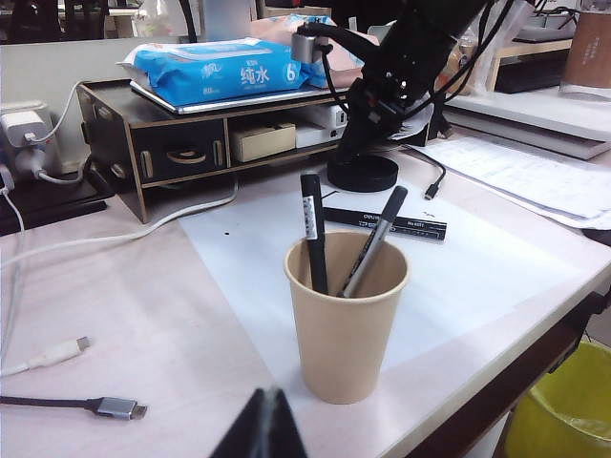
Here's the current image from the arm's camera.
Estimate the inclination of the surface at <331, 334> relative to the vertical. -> About 7°.
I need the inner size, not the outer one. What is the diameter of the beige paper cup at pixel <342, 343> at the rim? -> About 3 inches.
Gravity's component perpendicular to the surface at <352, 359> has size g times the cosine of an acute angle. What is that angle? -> About 82°.
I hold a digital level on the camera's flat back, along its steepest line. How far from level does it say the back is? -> About 60°.
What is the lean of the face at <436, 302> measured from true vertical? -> About 89°.
